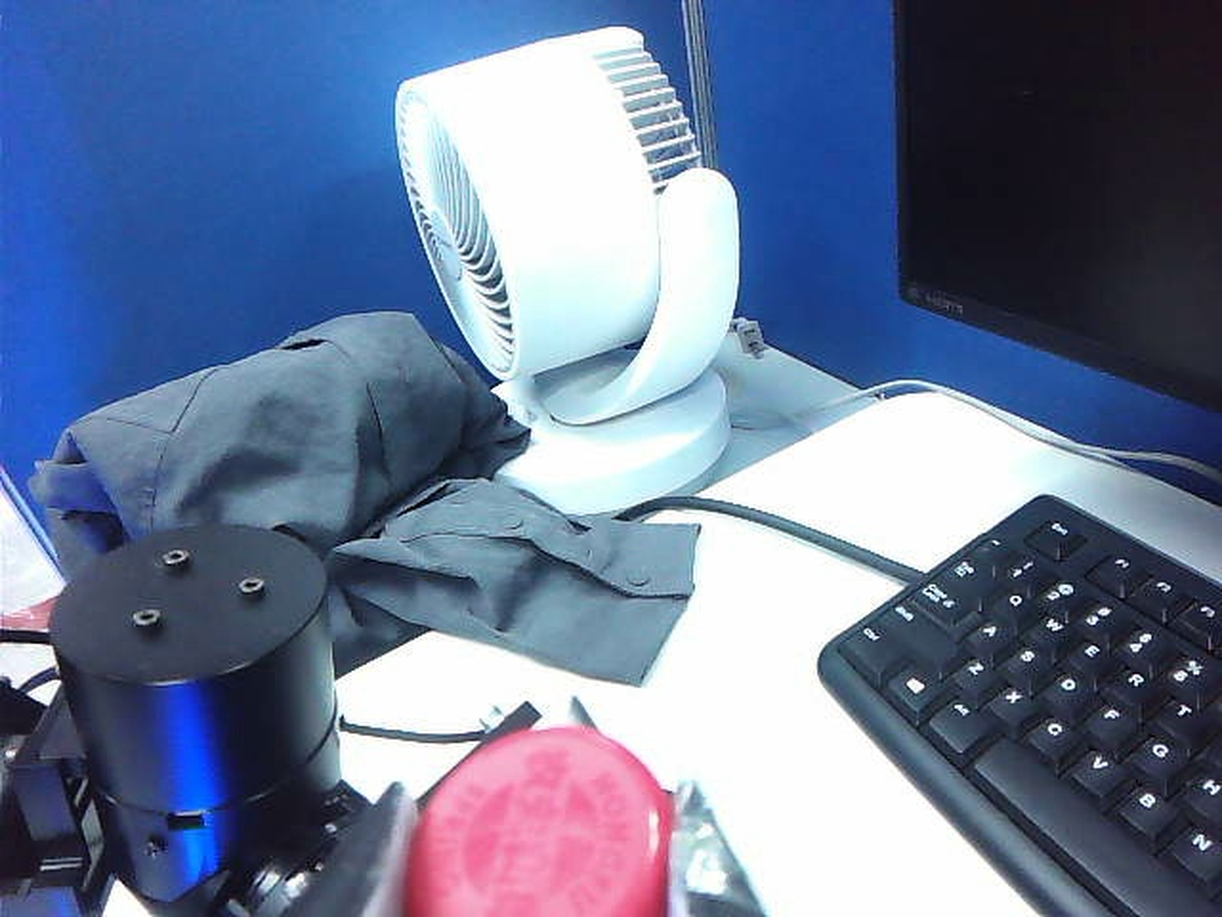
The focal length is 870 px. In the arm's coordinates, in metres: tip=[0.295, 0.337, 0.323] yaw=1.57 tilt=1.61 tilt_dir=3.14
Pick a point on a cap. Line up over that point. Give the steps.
Cap: at (539, 828)
Where the gripper would land: (541, 793)
Error right in the picture: about 0.001 m
Error up in the picture: about -0.005 m
Picture right, in the arm's axes = (cos(yaw), sin(yaw)) = (cos(1.57), sin(1.57)) = (0.001, 1.000)
Picture up, in the arm's axes = (-sin(yaw), cos(yaw)) = (-1.000, 0.001)
Move = error right * picture right + error up * picture up = 0.001 * (0.001, 1.000) + (-0.005) * (-1.000, 0.001) = (0.005, 0.001) m
New position = tip + move = (0.295, 0.337) + (0.005, 0.001) = (0.300, 0.338) m
Length of the move = sqrt(0.005^2 + 0.001^2) = 0.005 m
Lined up to begin with (within 0.02 m)? 0.005 < 0.02, so yes
